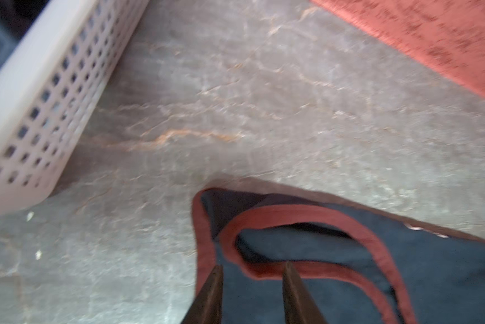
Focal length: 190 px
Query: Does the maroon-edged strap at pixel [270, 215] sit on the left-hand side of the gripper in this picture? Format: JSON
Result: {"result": false}
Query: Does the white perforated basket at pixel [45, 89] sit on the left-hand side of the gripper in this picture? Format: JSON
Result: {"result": true}
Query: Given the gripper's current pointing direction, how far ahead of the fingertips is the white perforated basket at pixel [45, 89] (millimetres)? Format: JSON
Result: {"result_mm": 46}
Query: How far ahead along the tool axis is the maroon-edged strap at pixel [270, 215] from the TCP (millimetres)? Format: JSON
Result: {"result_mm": 79}
